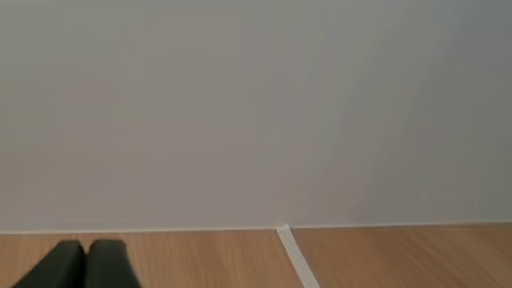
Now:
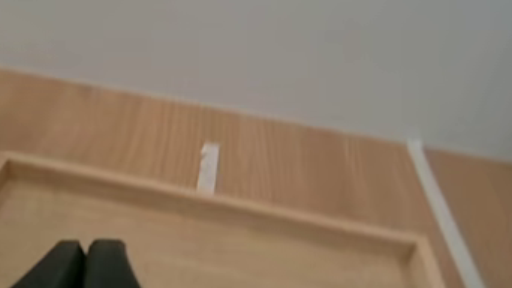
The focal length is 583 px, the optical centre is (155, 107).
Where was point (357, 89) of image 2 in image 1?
[219, 189]
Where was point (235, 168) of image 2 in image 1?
out of view
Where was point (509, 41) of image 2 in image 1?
[336, 122]
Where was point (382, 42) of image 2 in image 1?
[230, 144]
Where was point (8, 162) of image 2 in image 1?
out of view
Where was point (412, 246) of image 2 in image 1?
out of view
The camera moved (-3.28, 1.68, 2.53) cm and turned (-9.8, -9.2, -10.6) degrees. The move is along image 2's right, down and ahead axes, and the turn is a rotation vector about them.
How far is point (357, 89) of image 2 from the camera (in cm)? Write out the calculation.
Match in image 1: (219, 189)
Lens distortion: small
Without the rotation = (219, 189) rotated by (9.8, 9.2, 10.6) degrees = (307, 109)
Parallax in x = 307 − 357 = -50 px
Pixels from centre = 307 − 155 = 152 px
Depth = (focal length × move right − pixels from centre × move ahead) / parallax = (583 × (-3.28) − 152 × 2.53) / (-50) = (-1912.24 − 384.56) / (-50) = -2296.8 / (-50) = 45.9 cm
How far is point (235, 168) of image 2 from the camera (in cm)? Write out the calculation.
Match in image 1: out of view, so can't triangulate
Depth ≈ 41.5 cm
